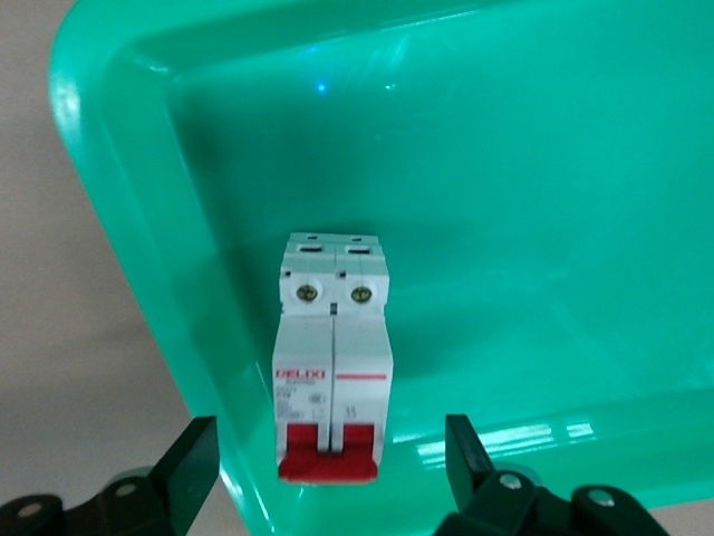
Operator: If you stretched a string from the green tray at (513, 223) straight to the breaker at (331, 352), how long would it be? Answer in mm.
Robot: 99 mm
Operator: The breaker width? Answer in mm.
Robot: 37 mm
Operator: how far away is the breaker from the camera in this shot
Answer in mm.
Robot: 136 mm
